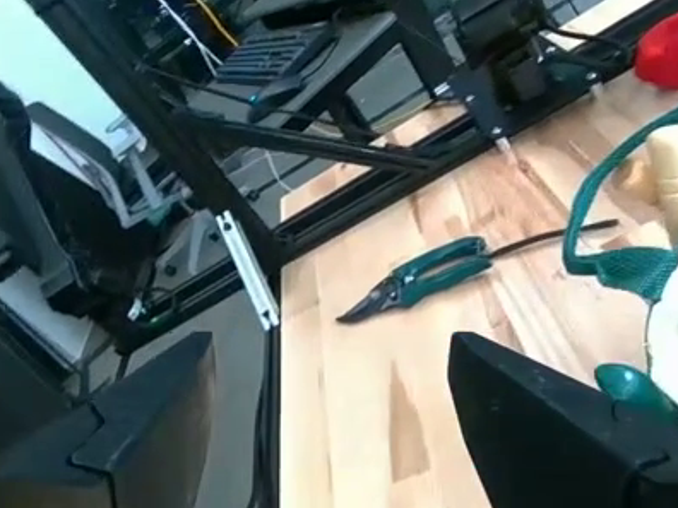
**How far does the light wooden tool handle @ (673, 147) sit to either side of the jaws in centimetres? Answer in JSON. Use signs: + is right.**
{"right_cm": 14.6}

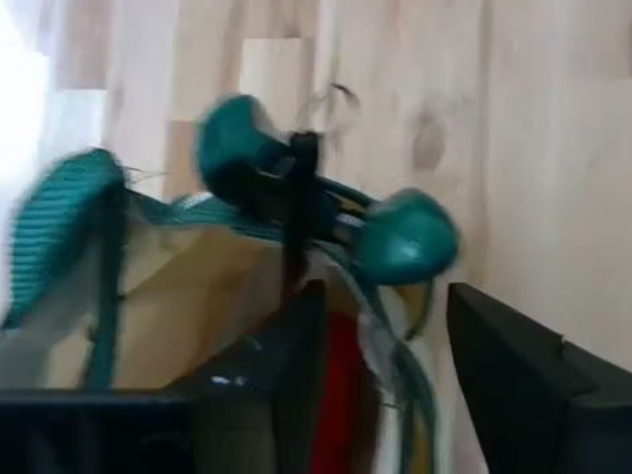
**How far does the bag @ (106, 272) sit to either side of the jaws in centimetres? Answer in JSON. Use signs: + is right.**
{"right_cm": -6.3}

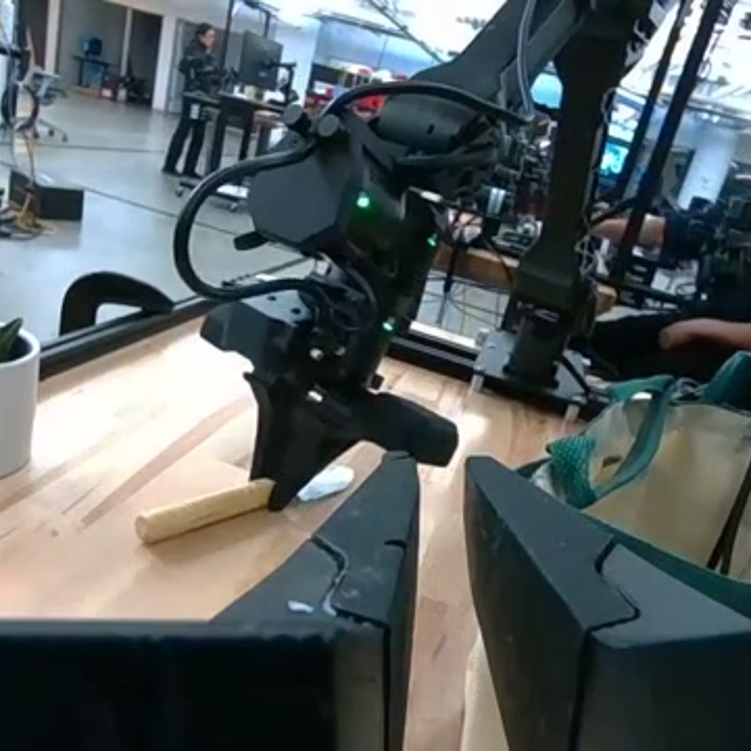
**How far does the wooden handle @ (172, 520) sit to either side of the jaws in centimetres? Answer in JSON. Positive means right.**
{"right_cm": -13.5}

